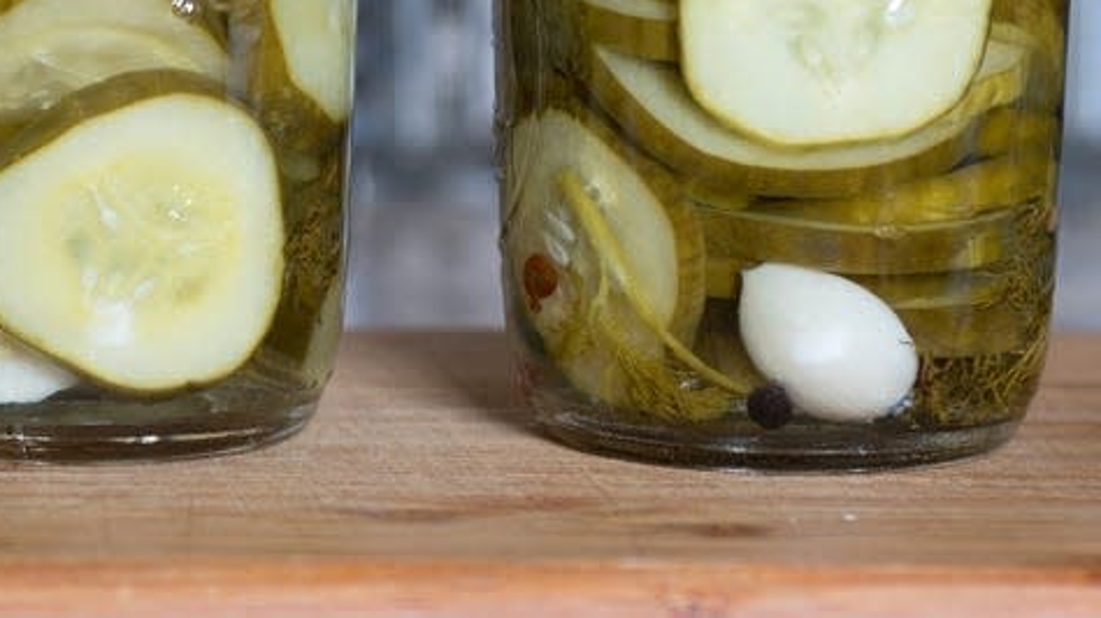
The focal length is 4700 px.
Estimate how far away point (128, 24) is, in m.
0.620
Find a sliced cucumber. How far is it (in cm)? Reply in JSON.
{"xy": [795, 168], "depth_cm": 62.4}
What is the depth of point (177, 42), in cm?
62.3
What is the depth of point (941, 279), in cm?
63.3
